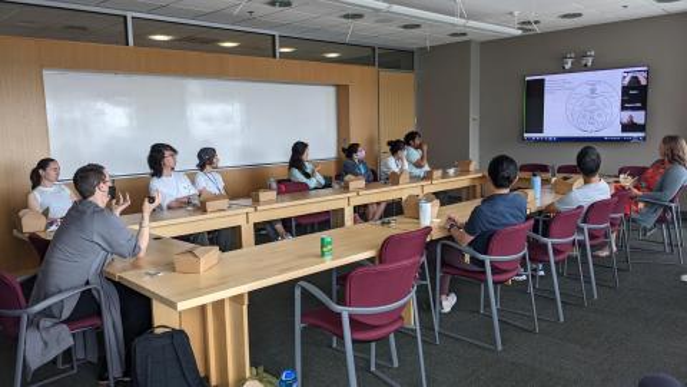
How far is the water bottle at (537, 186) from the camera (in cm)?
484.0
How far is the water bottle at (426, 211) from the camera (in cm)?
355.3
